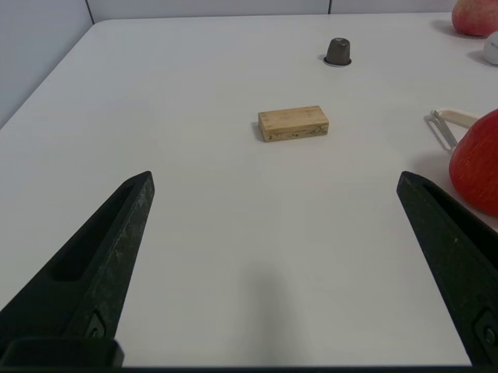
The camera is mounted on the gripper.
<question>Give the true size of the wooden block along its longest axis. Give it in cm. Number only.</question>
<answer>6.3</answer>
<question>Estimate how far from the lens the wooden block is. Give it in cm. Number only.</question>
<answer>30.1</answer>
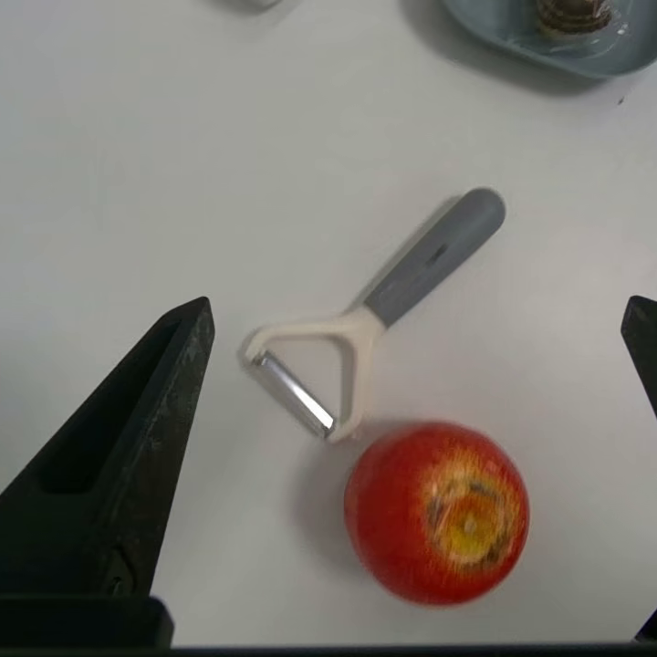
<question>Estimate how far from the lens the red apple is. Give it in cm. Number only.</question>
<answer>22.7</answer>
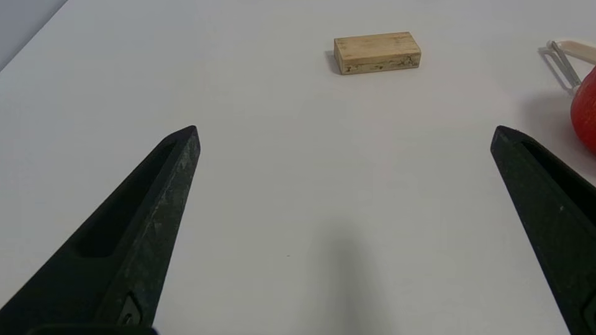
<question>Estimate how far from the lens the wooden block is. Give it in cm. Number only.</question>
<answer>29.2</answer>
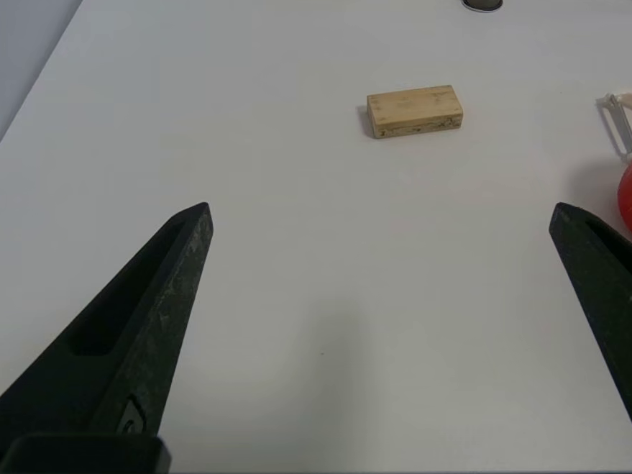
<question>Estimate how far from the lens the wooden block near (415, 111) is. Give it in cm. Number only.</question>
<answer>30.7</answer>
